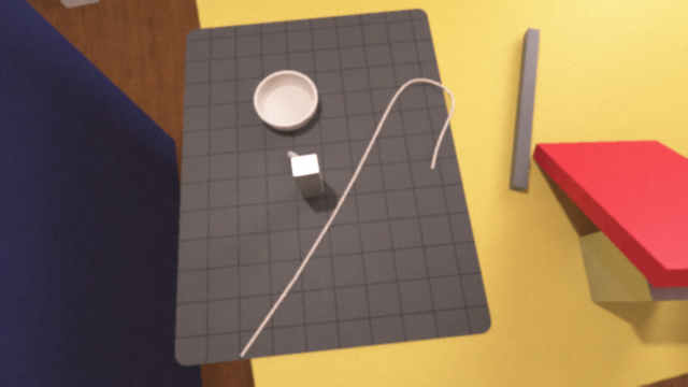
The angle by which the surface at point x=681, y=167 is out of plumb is 51 deg.
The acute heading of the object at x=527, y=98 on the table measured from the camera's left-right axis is 77 deg.
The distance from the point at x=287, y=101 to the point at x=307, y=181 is 6.0 inches.
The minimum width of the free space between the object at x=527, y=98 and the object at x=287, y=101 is 10.4 inches.
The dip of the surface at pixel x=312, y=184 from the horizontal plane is 90 deg.
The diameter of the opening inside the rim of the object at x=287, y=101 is 3.0 inches.
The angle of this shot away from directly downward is 17 deg.
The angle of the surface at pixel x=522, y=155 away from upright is 89 deg.
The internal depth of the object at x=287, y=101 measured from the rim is 0.8 inches.
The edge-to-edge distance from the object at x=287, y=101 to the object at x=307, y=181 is 2.8 inches.
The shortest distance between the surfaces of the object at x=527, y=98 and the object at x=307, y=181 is 9.3 inches.
